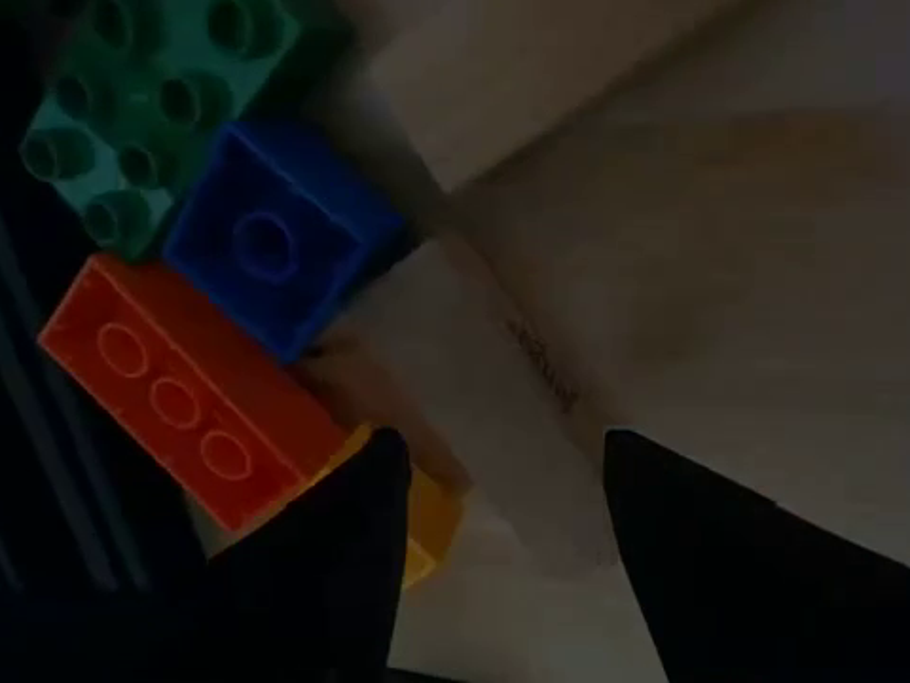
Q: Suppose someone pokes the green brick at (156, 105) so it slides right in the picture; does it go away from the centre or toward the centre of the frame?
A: toward the centre
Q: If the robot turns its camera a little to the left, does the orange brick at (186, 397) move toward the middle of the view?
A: yes
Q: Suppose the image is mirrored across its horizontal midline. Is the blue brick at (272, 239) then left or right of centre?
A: left
